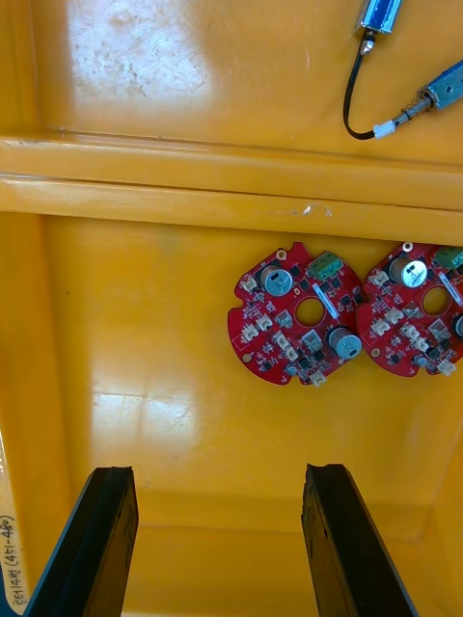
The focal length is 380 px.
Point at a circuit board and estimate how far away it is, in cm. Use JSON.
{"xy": [269, 337], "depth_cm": 24.3}
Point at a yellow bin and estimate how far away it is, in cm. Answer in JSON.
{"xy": [134, 178], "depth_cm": 16.1}
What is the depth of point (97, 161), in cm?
15.8
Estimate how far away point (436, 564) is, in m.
0.300
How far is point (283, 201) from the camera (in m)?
0.164
